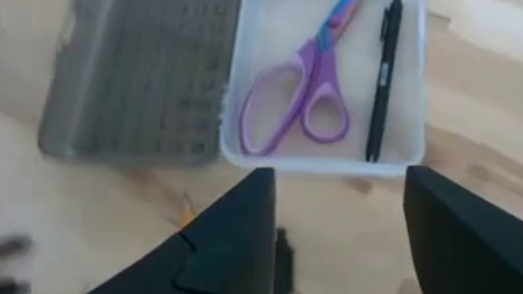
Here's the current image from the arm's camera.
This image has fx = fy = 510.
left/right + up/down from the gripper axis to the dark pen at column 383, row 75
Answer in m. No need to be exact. right 0.05 meters, down 0.05 meters
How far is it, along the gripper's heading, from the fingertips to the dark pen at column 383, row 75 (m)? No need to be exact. roughly 0.26 meters
